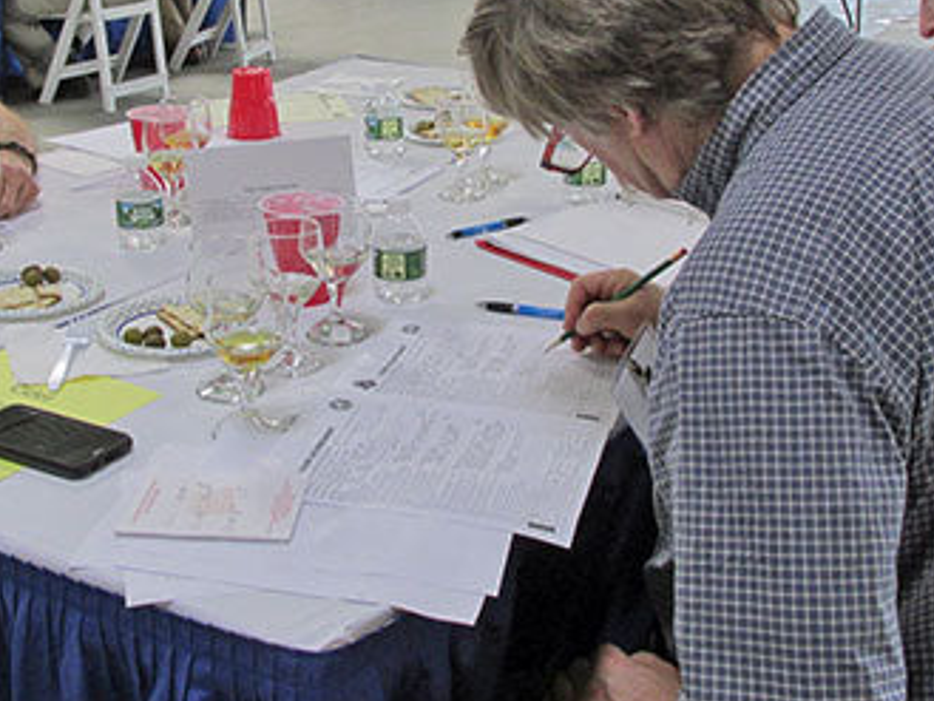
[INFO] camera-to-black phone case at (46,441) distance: 132 cm
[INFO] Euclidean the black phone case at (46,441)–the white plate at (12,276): 35 cm
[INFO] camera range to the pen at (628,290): 149 cm
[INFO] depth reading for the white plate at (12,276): 164 cm
